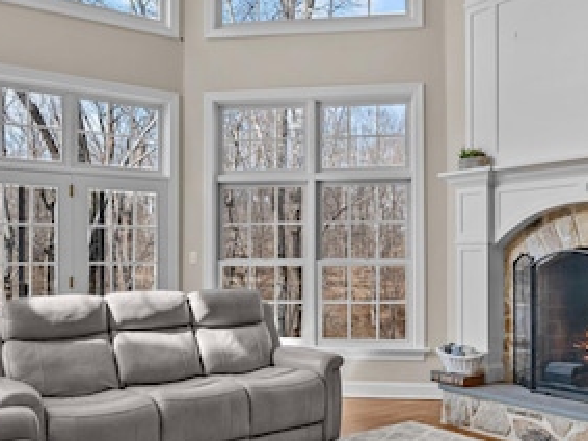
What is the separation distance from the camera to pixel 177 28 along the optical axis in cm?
610

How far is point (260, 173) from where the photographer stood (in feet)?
19.6

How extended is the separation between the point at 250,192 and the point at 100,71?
1628 mm

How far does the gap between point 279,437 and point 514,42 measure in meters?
3.30

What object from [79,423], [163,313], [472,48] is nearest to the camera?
[79,423]

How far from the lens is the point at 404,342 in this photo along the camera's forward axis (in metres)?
5.71

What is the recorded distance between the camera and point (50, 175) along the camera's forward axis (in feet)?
17.9

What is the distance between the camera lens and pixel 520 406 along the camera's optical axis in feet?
14.2

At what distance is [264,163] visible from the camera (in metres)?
6.04

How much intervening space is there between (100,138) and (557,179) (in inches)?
146

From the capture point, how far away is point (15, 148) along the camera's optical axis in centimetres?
533

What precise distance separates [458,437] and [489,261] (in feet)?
4.54

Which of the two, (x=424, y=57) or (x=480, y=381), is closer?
(x=480, y=381)

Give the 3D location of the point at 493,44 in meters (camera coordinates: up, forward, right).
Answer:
(1.34, 5.14, 1.53)

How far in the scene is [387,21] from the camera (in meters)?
5.80

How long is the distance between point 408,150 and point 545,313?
5.99 ft

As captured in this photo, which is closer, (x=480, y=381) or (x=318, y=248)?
(x=480, y=381)

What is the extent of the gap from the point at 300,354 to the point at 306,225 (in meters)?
1.70

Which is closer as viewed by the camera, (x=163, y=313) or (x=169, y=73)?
(x=163, y=313)

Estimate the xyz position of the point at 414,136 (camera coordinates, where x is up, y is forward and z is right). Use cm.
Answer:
(72, 572, 103)

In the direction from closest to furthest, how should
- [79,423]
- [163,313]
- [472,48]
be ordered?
1. [79,423]
2. [163,313]
3. [472,48]

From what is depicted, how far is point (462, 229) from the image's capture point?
522 cm

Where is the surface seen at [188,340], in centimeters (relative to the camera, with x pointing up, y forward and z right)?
(-78, 434, -69)
